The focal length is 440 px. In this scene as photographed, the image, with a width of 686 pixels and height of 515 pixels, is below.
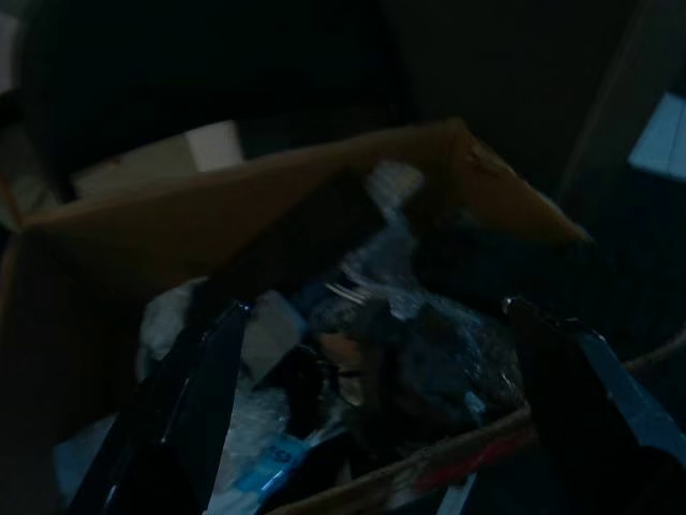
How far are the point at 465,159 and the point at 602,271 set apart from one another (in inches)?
8.41

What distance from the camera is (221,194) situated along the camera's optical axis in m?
0.45

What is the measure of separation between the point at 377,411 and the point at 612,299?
0.19 meters

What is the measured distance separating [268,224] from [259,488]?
0.28m

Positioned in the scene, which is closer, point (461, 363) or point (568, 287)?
point (461, 363)

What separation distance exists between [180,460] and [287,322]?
0.29 meters

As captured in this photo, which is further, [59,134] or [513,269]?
[59,134]

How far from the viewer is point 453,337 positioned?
0.935 feet

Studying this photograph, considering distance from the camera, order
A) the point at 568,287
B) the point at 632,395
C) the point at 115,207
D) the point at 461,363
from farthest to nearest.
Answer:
the point at 115,207 → the point at 568,287 → the point at 461,363 → the point at 632,395

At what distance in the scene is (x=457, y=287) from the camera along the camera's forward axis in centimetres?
39.5

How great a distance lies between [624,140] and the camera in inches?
20.24

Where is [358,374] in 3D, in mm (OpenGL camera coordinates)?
(6, -84, -320)

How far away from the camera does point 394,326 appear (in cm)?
28.2

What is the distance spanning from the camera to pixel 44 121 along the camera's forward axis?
466mm

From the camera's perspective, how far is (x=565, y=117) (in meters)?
0.53

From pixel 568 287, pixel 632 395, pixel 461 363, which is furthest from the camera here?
pixel 568 287

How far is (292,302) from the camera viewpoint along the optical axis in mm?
378

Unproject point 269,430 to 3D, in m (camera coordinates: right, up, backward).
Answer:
(-0.060, -0.127, -0.325)

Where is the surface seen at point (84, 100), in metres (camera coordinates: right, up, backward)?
(-0.288, 0.172, -0.473)

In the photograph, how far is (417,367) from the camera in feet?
0.85

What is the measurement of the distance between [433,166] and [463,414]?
33.3 centimetres

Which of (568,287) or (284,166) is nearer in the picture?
(568,287)

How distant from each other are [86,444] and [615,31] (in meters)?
0.61
